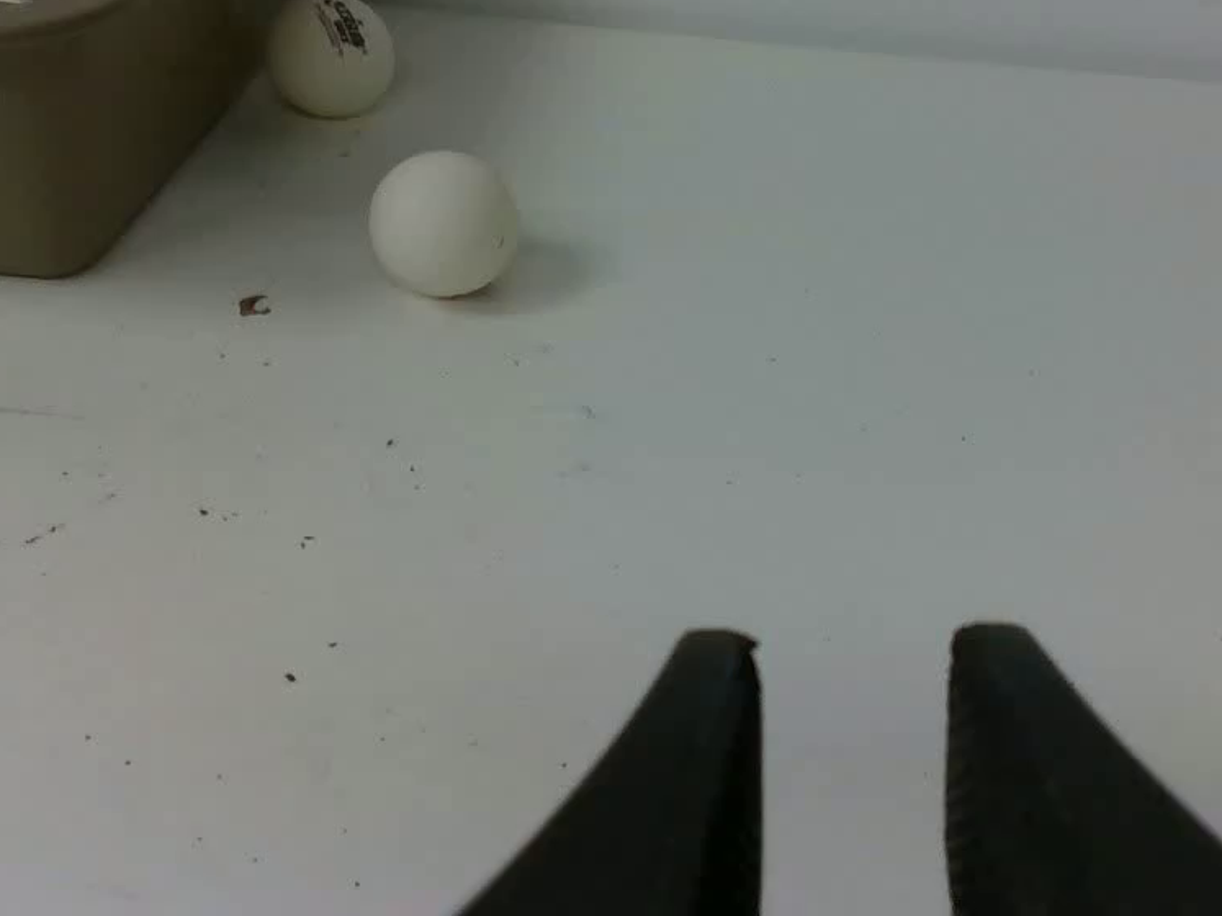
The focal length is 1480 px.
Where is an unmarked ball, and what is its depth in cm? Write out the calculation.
Pixel: (440, 202)
Endpoints: (370, 224), (519, 224)
Size in pixels = 519 - 370 = 149 px
Actual size: about 4.0 cm
Depth = focal length * actual size / size in pixels = 1480 * 4.0 / 149 = 39.7 cm
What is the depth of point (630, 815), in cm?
8.7
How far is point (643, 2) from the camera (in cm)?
59.2
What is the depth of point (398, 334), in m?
0.413
